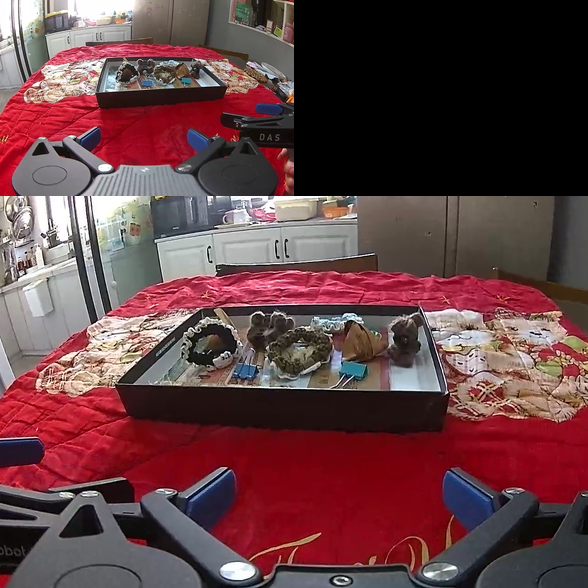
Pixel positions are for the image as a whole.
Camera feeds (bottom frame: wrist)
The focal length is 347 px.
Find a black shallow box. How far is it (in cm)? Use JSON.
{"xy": [287, 410], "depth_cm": 29.2}
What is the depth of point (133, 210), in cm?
182.5
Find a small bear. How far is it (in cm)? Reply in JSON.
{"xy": [406, 338], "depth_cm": 38.1}
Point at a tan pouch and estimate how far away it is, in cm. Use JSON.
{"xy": [359, 341], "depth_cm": 37.6}
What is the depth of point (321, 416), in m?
0.29
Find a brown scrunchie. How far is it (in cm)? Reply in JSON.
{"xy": [301, 351], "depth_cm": 39.0}
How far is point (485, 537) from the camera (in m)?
0.07
